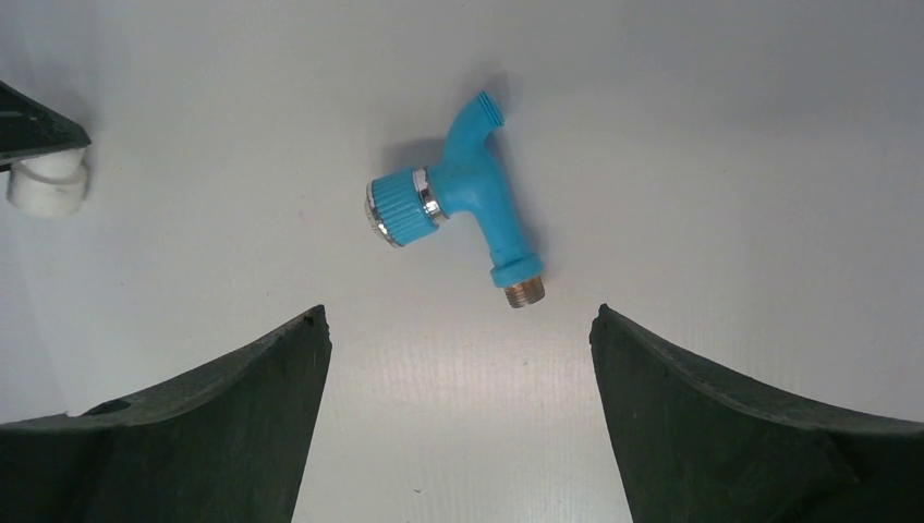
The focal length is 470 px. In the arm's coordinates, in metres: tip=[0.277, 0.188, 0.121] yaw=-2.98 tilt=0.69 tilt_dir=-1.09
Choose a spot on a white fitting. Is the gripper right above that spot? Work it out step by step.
White fitting: pixel (46, 193)
Where the gripper would land: (510, 250)
Error right in the picture ≈ -0.313 m
Error up in the picture ≈ 0.022 m
Picture right, in the arm's axes = (cos(yaw), sin(yaw)) = (cos(-2.98), sin(-2.98)) = (-0.987, -0.161)
Picture up, in the arm's axes = (-sin(yaw), cos(yaw)) = (0.161, -0.987)
Move = error right × picture right + error up × picture up = -0.313 × (-0.987, -0.161) + 0.022 × (0.161, -0.987) = (0.312, 0.029) m
Goal = tip + move = (0.277, 0.188) + (0.312, 0.029) = (0.589, 0.217) m
Distance to move = √(0.312² + 0.029²) = 0.313 m
Lined up (within 0.02 m)? 0.313 ≥ 0.02, so no
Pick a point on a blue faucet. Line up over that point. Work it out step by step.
Blue faucet: pixel (418, 195)
Where the gripper would land: (510, 250)
Error right in the picture ≈ -0.046 m
Error up in the picture ≈ 0.028 m
Picture right, in the arm's axes = (cos(yaw), sin(yaw)) = (cos(-2.98), sin(-2.98)) = (-0.987, -0.161)
Picture up, in the arm's axes = (-sin(yaw), cos(yaw)) = (0.161, -0.987)
Move = error right × picture right + error up × picture up = -0.046 × (-0.987, -0.161) + 0.028 × (0.161, -0.987) = (0.050, -0.020) m
Goal = tip + move = (0.277, 0.188) + (0.050, -0.020) = (0.327, 0.168) m
Distance to move = √(0.050² + (-0.020)²) = 0.054 m
Lined up to begin with (within 0.02 m)? 0.054 ≥ 0.02, so no
